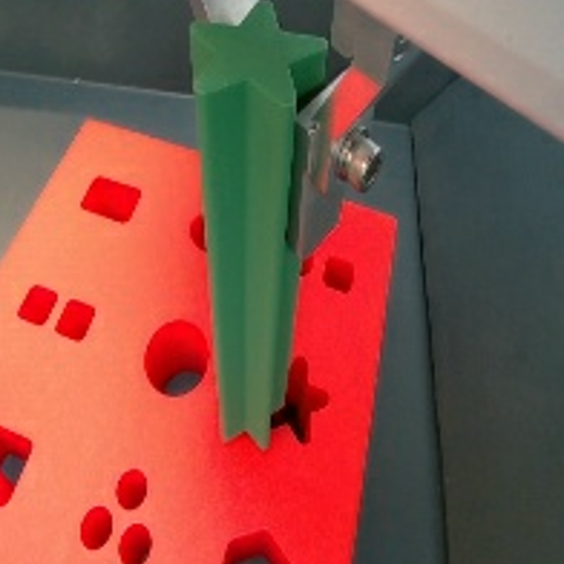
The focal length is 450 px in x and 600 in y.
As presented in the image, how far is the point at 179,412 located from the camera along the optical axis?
23.3 cm

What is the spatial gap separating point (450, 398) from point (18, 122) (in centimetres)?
38.8

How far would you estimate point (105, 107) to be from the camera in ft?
1.30

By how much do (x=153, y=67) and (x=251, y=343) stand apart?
0.29m

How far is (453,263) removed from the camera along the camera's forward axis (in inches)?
12.85

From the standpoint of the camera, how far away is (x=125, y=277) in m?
0.27

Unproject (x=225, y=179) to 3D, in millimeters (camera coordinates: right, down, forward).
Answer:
(-16, -22, 127)

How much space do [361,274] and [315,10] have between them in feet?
0.62

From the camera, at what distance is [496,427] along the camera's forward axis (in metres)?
0.26

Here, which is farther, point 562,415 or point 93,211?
point 93,211

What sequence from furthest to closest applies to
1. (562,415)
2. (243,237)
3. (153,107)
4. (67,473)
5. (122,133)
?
(153,107)
(122,133)
(562,415)
(67,473)
(243,237)

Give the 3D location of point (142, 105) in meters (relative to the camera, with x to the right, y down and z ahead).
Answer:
(-0.128, -0.121, 0.402)

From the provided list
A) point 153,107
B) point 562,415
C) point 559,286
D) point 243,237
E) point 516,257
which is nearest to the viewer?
point 243,237

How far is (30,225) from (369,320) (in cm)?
21.7

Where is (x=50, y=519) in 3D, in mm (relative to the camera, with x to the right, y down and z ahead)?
(-110, 85, 206)

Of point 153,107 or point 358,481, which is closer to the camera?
point 358,481

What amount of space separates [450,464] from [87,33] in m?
0.39

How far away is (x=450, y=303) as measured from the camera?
1.036 ft

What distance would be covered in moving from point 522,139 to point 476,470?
0.17 meters

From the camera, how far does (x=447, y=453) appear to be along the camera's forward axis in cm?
27.9

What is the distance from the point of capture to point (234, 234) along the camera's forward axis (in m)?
0.14

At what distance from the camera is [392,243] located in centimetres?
29.4

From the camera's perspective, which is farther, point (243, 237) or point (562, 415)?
point (562, 415)
